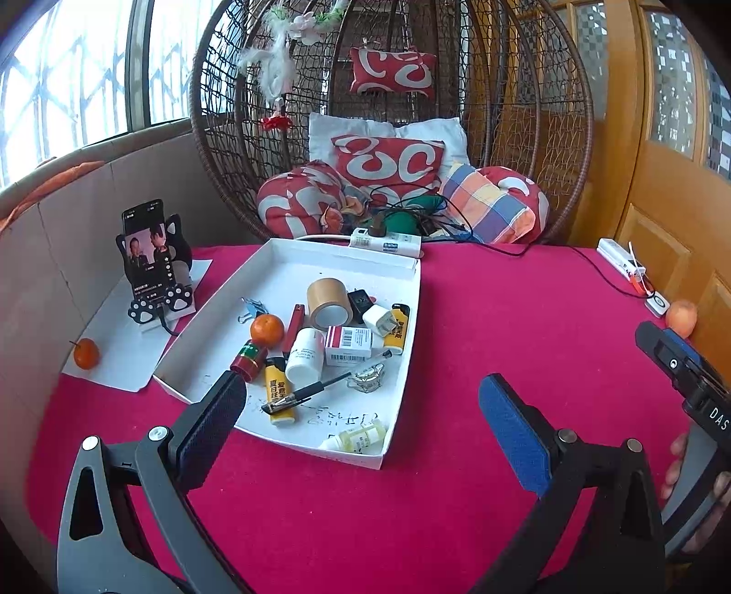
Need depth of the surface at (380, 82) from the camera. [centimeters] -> 77.5
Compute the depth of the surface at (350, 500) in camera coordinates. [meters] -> 0.193
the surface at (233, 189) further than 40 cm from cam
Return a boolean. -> True
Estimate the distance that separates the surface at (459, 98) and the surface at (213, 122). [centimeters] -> 86.8
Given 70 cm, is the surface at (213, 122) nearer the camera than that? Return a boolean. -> True
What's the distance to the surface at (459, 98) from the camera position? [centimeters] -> 82.5
